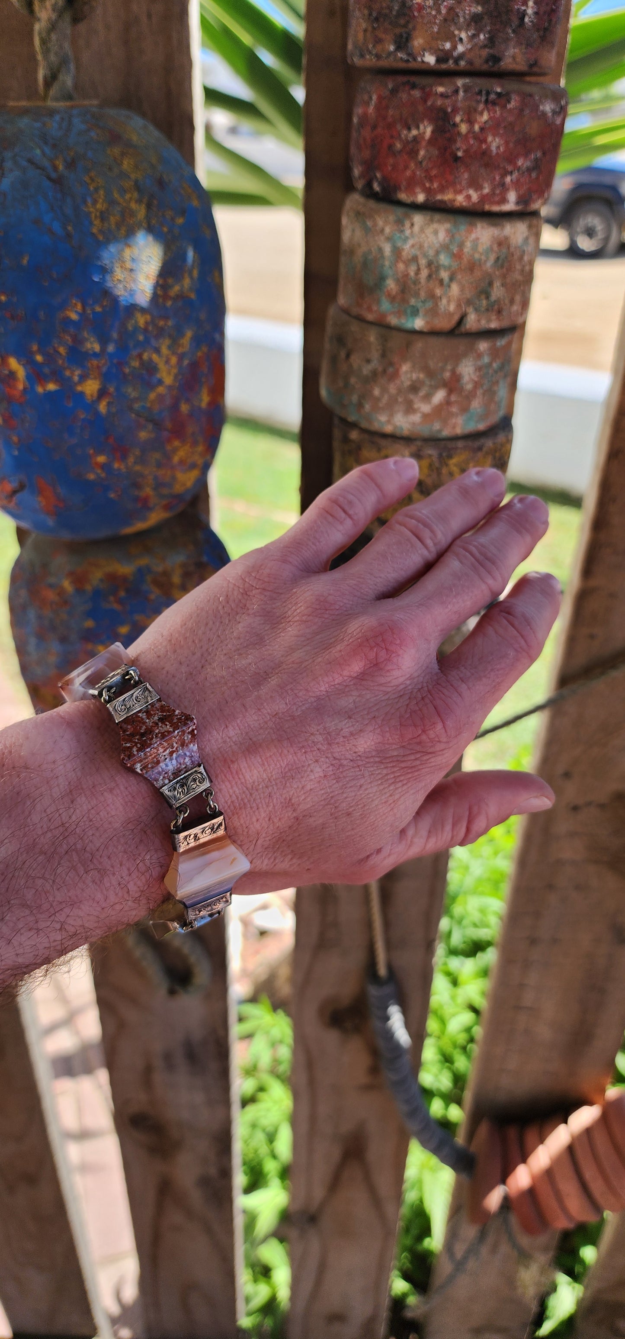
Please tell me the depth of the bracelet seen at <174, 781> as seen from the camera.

Roughly 25.6 centimeters from the viewpoint.

